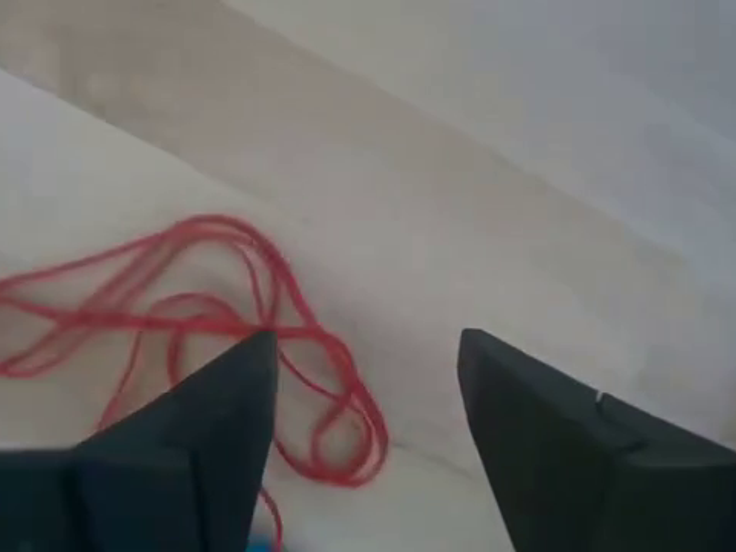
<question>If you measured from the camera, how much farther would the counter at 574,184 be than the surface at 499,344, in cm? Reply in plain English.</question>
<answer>The gap is 6.8 centimeters.</answer>
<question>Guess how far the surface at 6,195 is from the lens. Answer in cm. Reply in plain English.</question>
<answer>It's about 12.9 centimeters away.</answer>
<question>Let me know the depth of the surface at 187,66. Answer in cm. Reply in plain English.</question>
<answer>I'd estimate 14.1 centimeters.</answer>
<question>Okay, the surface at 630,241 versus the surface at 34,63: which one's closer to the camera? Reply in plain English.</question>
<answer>The surface at 34,63 sits closer.</answer>
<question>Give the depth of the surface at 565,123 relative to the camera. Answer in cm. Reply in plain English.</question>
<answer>Roughly 16.6 centimeters from the viewpoint.</answer>
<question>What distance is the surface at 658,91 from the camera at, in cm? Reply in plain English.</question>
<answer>Somewhere near 17.4 centimeters.</answer>
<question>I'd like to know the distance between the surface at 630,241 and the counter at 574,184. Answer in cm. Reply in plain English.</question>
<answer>Estimated: 2.7 centimeters.</answer>
